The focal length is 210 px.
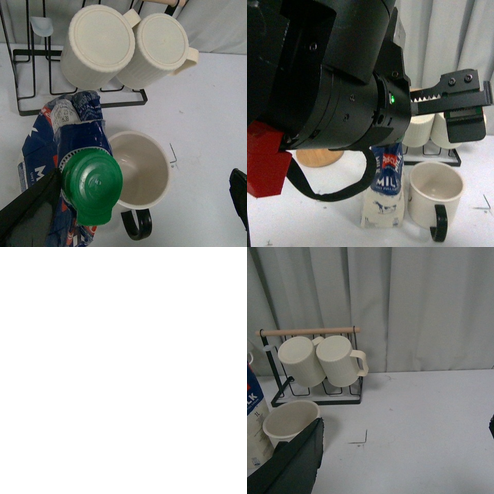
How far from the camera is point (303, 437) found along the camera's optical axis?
0.286 feet

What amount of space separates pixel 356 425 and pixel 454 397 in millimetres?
260

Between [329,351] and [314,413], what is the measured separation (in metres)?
0.126

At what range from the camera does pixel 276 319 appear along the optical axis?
0.553 m

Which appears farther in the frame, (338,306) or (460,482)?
(338,306)

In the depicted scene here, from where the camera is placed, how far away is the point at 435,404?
49.7 centimetres

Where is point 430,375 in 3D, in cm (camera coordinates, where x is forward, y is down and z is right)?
(61.3, 1.5, 18.2)

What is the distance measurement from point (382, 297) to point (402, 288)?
0.053 meters

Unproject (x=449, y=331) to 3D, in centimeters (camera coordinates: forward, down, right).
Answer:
(54.2, -10.6, 21.3)

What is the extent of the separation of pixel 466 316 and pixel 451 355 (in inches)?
4.80

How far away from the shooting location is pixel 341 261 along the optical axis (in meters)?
0.446

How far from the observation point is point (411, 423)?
44.8cm

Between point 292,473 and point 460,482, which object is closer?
point 292,473

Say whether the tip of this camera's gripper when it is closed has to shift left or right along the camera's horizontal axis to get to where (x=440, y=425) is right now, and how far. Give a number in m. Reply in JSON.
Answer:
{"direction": "right", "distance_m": 0.138}

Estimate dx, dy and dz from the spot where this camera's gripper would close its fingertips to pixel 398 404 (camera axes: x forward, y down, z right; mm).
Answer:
(406, 61, 55)

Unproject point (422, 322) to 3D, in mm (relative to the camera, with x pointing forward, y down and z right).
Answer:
(527, -124, 135)

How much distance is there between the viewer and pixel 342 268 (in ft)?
1.488

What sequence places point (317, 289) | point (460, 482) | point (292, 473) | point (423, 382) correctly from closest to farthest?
1. point (292, 473)
2. point (460, 482)
3. point (317, 289)
4. point (423, 382)

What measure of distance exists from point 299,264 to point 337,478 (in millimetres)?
448

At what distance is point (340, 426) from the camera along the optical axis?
1.489 ft

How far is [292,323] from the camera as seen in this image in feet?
1.789

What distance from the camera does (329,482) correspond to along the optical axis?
1.126 feet

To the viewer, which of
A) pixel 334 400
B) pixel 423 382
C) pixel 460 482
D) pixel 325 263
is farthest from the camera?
pixel 423 382

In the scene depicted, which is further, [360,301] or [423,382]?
[423,382]

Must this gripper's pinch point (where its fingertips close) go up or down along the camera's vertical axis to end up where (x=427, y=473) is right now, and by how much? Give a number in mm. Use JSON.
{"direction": "down", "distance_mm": 154}

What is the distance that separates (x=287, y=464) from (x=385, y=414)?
41.5 cm

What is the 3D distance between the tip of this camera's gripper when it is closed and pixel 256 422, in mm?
324
